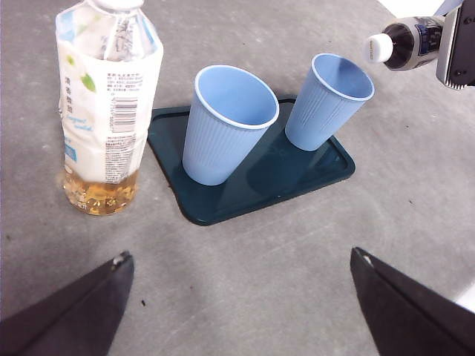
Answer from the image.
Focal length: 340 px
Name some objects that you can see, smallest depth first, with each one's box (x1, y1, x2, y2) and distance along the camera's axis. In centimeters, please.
1. clear plastic bottle: [56, 0, 163, 215], 19.8 cm
2. light blue cup: [183, 65, 279, 185], 36.3 cm
3. clear plastic bottle: [363, 16, 444, 71], 37.8 cm
4. dark green tray: [148, 97, 355, 225], 42.6 cm
5. light blue cup: [285, 53, 375, 151], 45.0 cm

